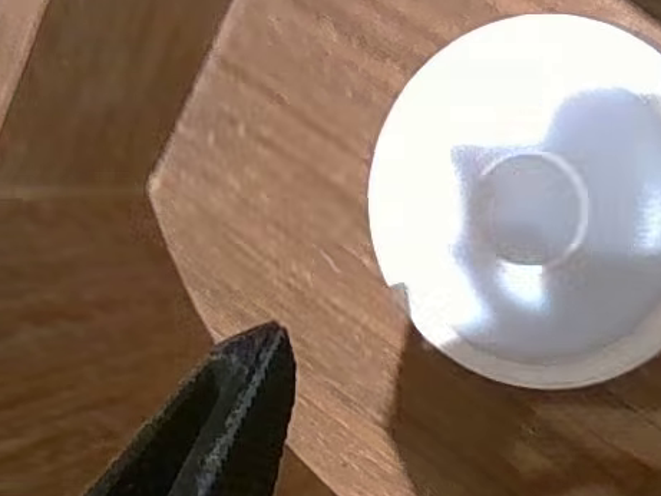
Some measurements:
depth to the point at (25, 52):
9.5 inches.
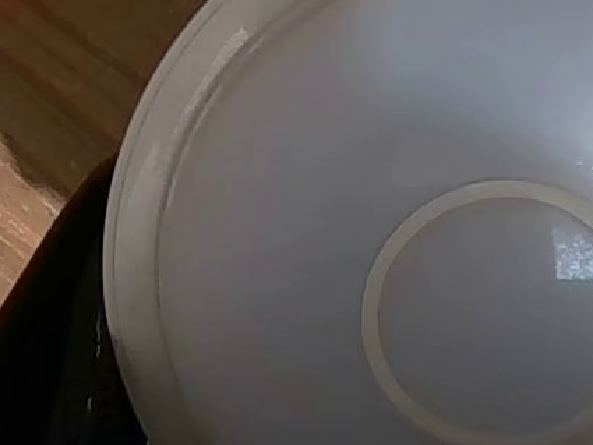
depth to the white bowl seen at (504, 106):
2.8 inches.
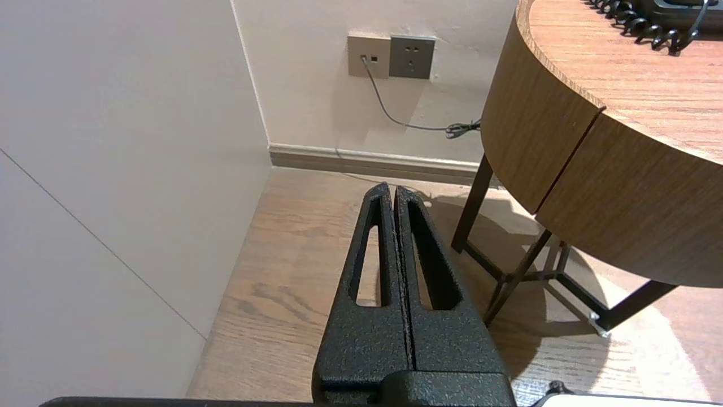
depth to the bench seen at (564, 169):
12.9 inches.
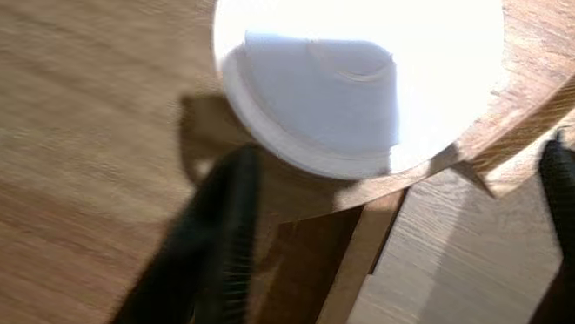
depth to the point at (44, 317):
13.8 inches.
